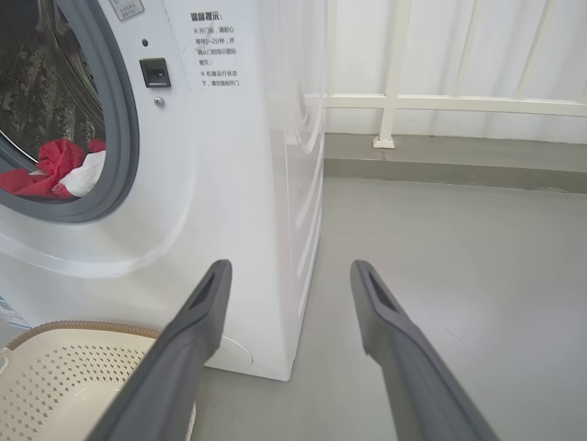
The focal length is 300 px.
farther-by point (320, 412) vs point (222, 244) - 5 inches
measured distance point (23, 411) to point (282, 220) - 19 inches
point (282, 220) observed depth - 11 inches
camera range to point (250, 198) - 10 inches
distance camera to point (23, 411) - 15 inches
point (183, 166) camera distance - 10 inches
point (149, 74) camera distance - 9 inches
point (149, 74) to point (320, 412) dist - 18 inches
